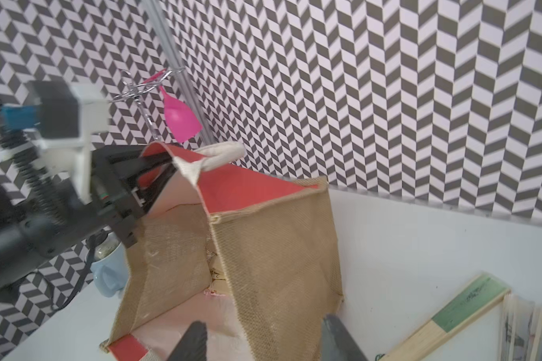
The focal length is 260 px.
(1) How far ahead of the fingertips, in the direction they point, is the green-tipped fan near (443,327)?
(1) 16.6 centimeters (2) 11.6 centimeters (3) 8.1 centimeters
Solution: (1)
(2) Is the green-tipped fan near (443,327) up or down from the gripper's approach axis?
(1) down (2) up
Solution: (1)
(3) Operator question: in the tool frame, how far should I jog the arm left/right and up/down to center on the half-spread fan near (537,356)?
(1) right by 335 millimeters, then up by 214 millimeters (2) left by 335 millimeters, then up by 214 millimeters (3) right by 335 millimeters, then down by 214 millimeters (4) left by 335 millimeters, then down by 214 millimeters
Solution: (3)
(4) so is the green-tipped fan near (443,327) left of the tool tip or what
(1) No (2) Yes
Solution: (1)
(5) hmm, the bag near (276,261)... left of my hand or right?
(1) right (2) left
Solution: (1)
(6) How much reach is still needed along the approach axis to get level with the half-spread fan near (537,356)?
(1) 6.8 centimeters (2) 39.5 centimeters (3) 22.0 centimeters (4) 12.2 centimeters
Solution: (4)
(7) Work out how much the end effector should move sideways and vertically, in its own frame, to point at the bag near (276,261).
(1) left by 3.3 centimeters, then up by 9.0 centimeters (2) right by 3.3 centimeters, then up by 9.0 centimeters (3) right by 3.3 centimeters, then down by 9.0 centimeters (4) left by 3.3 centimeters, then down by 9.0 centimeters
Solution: (3)
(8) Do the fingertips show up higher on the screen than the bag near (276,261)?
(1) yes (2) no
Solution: (2)
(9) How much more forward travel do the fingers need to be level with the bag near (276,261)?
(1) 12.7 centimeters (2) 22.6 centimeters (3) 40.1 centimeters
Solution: (1)
